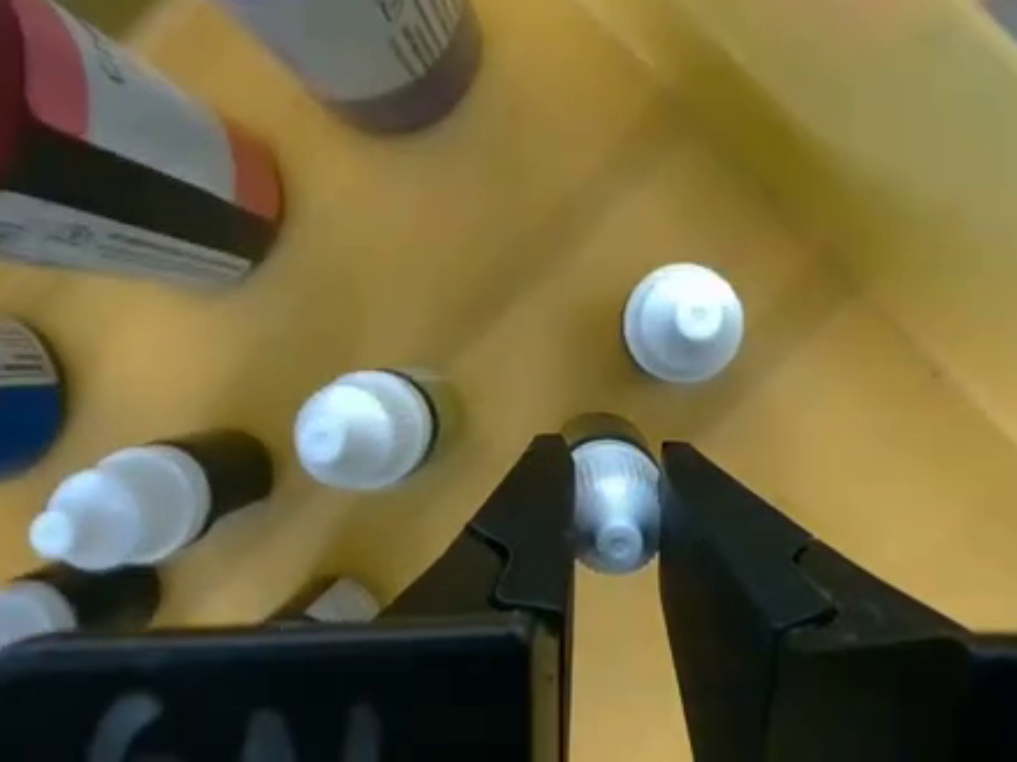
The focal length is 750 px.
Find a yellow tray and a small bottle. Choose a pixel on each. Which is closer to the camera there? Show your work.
Yellow tray: pixel (1006, 404), depth: about 13.6 cm
Small bottle: pixel (147, 503), depth: about 10.8 cm
Compare the depths: 10.8 < 13.6
Closer to the camera: small bottle
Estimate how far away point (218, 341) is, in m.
0.146
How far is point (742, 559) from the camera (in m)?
0.072
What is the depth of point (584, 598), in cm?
14.4
